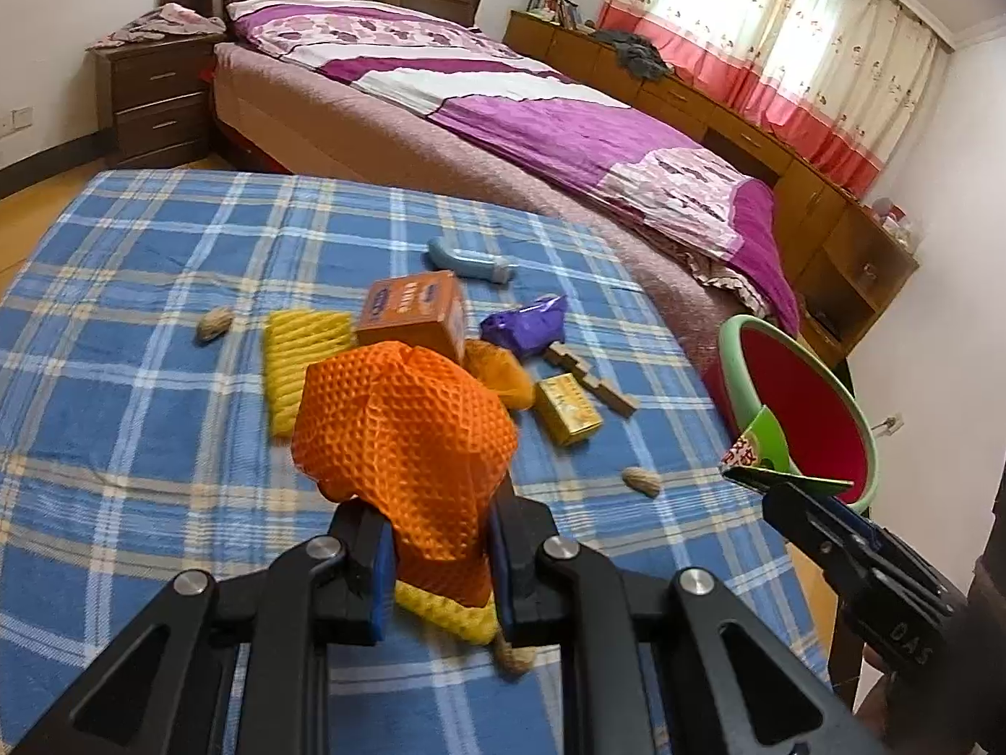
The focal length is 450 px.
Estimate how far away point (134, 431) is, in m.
0.18
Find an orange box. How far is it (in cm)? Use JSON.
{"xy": [419, 310], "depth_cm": 22.0}
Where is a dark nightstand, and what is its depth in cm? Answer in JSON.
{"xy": [155, 111], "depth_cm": 113.7}
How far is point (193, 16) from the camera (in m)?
1.07
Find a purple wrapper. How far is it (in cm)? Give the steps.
Position in the image: (524, 330)
Edge pixels: (520, 308), (535, 354)
Apparent size = √((535 - 520)² + (354 - 308)²) = 48 px
Physical size ≈ 3.2 cm
Depth = focal length × physical size / apparent size = 450 × 3.2 / 48 = 30.0 cm
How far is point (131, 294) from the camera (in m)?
0.24
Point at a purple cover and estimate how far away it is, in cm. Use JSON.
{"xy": [444, 78], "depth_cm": 111.3}
